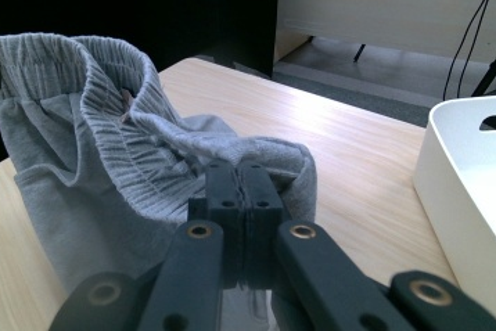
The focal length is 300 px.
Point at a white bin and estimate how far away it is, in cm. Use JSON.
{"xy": [468, 230], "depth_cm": 23.1}
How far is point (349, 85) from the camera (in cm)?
163.7
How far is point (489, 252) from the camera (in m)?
0.211
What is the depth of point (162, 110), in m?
0.191
